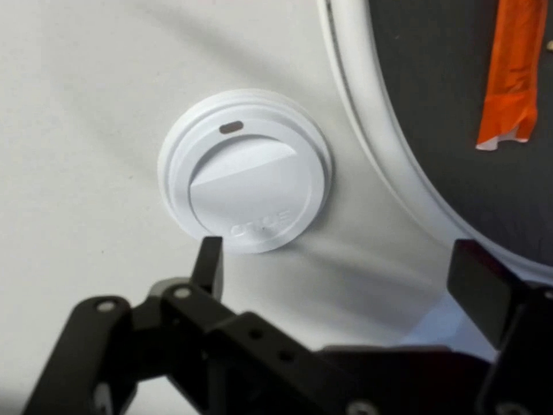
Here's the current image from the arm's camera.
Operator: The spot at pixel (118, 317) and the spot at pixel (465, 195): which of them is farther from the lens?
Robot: spot at pixel (465, 195)
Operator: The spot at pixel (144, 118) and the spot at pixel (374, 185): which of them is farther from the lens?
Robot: spot at pixel (374, 185)
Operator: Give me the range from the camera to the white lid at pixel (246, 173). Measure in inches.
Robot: 8.4
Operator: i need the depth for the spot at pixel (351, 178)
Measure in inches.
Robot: 9.0
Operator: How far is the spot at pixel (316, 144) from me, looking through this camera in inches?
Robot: 8.5
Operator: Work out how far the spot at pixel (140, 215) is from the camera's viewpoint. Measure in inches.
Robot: 8.7
